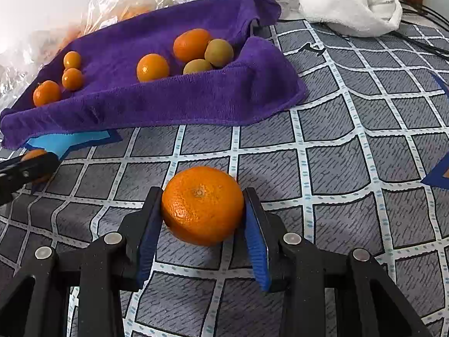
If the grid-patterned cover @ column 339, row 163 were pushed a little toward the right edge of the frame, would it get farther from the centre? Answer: Yes
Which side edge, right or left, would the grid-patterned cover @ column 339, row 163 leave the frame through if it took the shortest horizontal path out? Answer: Right
